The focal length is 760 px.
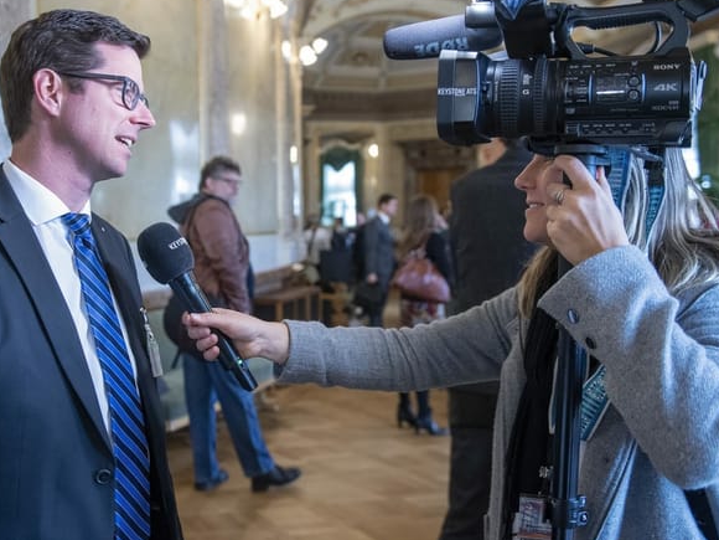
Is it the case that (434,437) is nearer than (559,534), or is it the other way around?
(559,534)

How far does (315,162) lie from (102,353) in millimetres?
17616

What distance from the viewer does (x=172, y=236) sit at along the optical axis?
138 centimetres

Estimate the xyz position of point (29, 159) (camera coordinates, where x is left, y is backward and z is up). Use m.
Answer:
(0.59, -1.36, 0.20)

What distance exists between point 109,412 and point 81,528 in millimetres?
195

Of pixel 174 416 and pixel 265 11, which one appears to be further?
pixel 265 11

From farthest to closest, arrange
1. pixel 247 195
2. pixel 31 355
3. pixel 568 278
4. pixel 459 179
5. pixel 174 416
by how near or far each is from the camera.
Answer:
1. pixel 247 195
2. pixel 174 416
3. pixel 459 179
4. pixel 31 355
5. pixel 568 278

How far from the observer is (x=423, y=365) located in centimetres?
153

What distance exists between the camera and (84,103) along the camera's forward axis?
1364mm

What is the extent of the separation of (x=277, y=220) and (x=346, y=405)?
284cm

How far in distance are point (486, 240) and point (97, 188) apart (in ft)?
7.68

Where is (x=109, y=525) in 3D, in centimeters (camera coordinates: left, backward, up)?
(42, -128, -43)

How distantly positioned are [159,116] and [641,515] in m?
4.35

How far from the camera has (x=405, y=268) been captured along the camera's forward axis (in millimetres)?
4939

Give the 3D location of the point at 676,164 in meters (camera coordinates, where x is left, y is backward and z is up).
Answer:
(-0.48, -1.15, 0.16)

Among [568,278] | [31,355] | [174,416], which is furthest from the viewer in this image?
[174,416]

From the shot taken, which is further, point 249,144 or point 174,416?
point 249,144

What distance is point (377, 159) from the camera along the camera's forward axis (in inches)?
744

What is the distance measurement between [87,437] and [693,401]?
92cm

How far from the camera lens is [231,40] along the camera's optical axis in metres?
6.29

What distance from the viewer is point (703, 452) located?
0.93m

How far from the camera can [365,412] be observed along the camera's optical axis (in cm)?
580

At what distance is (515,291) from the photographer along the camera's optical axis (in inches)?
59.3
